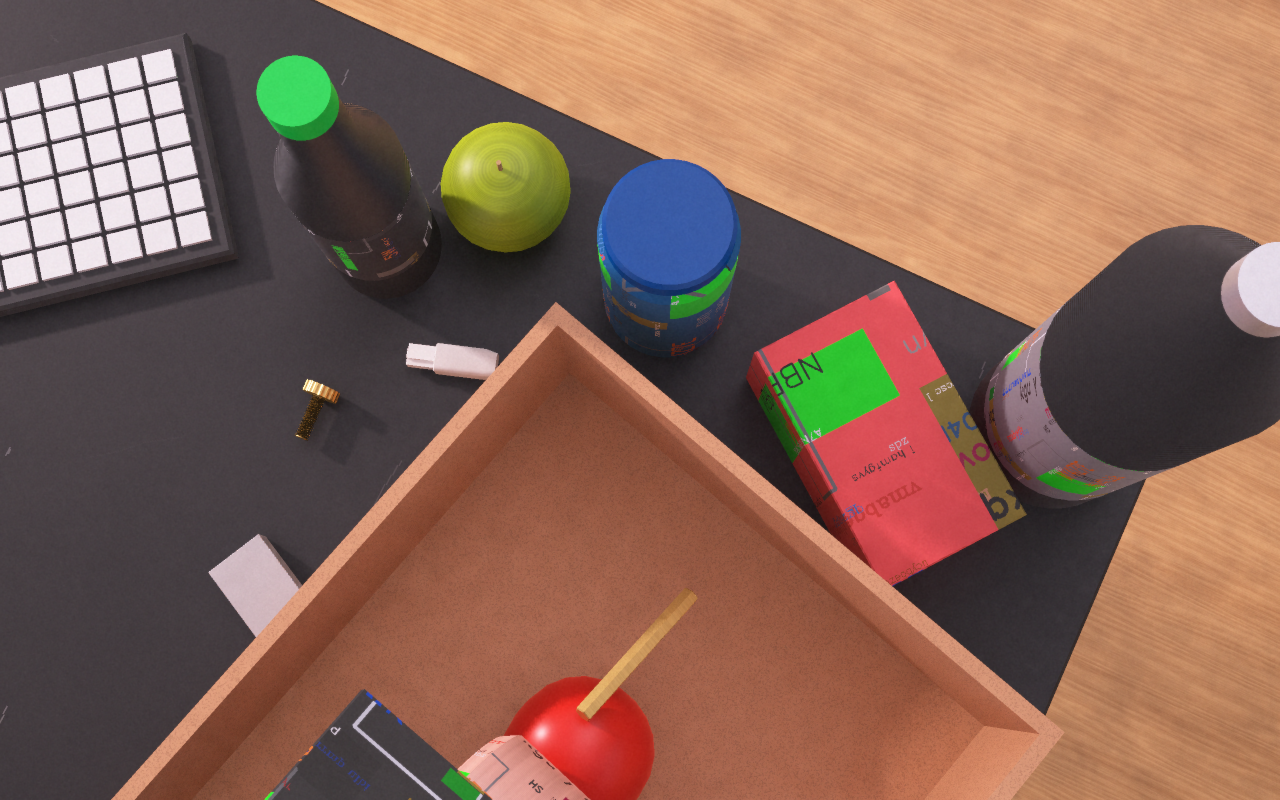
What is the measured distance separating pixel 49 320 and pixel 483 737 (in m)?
0.326

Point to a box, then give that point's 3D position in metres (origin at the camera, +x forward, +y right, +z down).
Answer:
[882,436], at (0.772, 0.119, 0.018)

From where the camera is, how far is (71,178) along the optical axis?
33.47 inches

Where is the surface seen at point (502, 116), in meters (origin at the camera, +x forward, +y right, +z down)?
(0.873, -0.076, -0.157)

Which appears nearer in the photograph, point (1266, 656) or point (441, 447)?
point (441, 447)

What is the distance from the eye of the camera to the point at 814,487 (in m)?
0.807

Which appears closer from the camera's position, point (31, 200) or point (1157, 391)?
point (1157, 391)

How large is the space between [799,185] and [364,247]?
2.893 ft

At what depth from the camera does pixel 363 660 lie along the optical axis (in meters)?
0.819

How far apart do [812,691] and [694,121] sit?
2.903 ft

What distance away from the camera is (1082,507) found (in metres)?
0.834

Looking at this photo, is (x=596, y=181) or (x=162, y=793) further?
(x=596, y=181)

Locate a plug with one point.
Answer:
(453, 360)

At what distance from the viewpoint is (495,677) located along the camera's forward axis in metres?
0.817

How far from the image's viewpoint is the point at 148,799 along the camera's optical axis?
2.355 ft

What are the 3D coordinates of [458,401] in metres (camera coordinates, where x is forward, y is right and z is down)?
(0.845, -0.098, 0.001)

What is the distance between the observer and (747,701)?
815mm

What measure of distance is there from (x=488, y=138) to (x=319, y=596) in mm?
252

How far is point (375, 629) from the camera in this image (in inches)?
32.35
